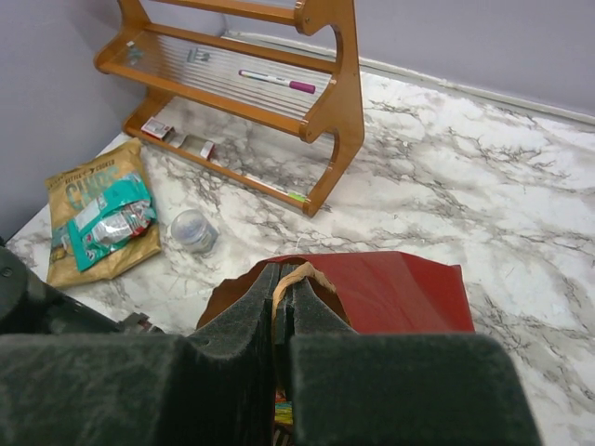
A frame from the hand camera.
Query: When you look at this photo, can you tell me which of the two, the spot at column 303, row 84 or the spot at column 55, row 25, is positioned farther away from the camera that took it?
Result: I'd go with the spot at column 55, row 25.
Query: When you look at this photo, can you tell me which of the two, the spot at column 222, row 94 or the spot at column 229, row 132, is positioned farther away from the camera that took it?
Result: I'd go with the spot at column 229, row 132.
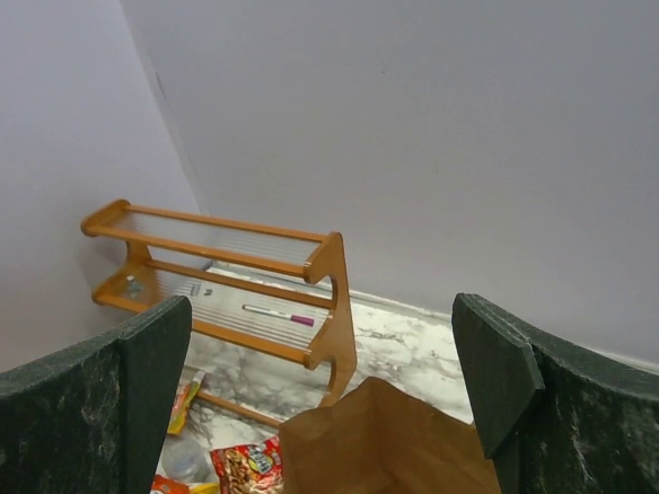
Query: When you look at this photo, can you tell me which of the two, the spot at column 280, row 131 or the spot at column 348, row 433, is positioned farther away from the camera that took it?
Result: I'd go with the spot at column 280, row 131.
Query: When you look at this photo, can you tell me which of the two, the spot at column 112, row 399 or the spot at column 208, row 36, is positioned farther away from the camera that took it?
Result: I'd go with the spot at column 208, row 36.
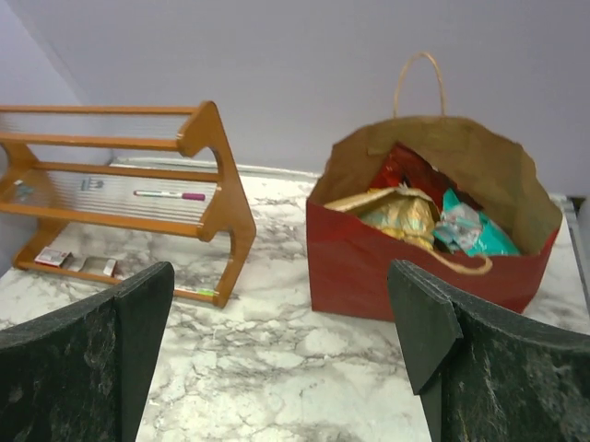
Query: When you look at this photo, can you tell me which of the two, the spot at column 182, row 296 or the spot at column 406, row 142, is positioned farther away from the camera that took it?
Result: I'd go with the spot at column 182, row 296.
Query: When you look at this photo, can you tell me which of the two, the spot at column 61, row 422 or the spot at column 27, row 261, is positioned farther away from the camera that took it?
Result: I'd go with the spot at column 27, row 261.
